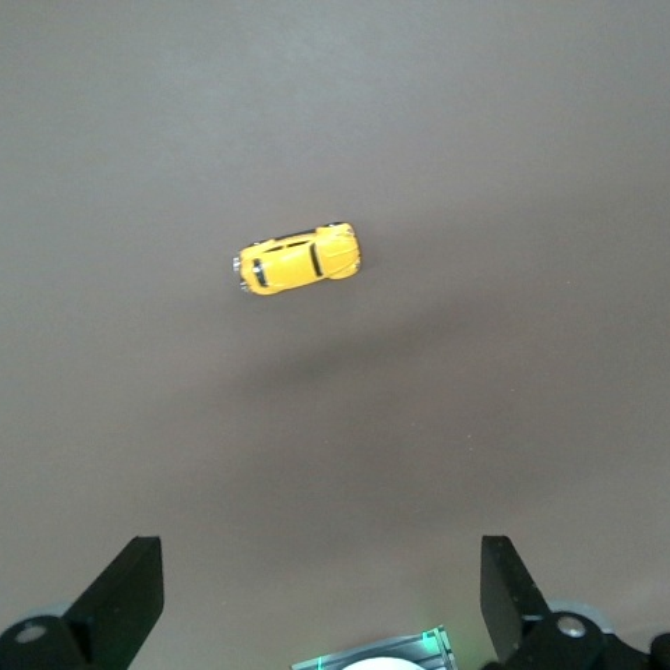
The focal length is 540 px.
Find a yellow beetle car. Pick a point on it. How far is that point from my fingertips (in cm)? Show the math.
Where the fingertips would meet: at (323, 545), depth ≈ 16.4 cm
Yellow beetle car: at (271, 265), depth ≈ 46.3 cm
Ahead = object depth - fingertip depth = 46.3 - 16.4 = 29.9 cm
Right of the fingertips ≈ -6.3 cm
Down from the fingertips ≈ -12.6 cm
Straight-line distance = √(ahead² + right² + down²) = √(29.9² + (-6.3)² + (-12.6)²) = 33.1 cm
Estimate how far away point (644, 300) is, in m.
0.527
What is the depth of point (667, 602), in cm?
65.7
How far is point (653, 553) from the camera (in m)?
0.630
